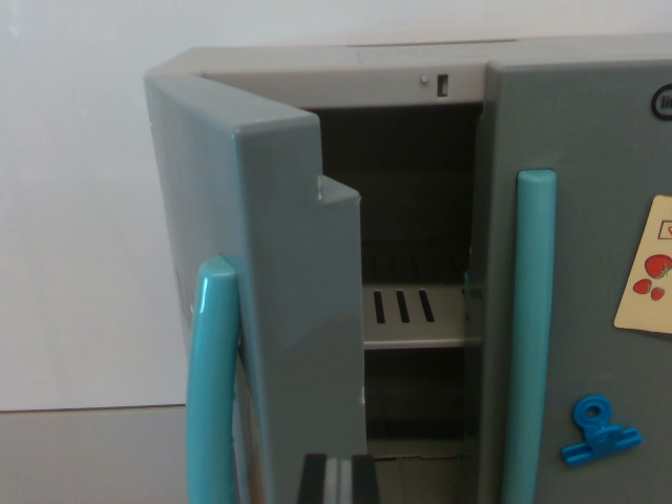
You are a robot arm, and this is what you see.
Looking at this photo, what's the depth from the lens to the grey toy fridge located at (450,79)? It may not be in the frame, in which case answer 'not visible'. 13.3 inches.
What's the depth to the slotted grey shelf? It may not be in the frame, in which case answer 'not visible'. 17.2 inches.
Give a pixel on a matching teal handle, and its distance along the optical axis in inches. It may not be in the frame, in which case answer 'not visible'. (530,337), 12.7 inches
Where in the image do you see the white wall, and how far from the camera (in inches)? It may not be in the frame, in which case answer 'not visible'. (75,211), 21.7 inches
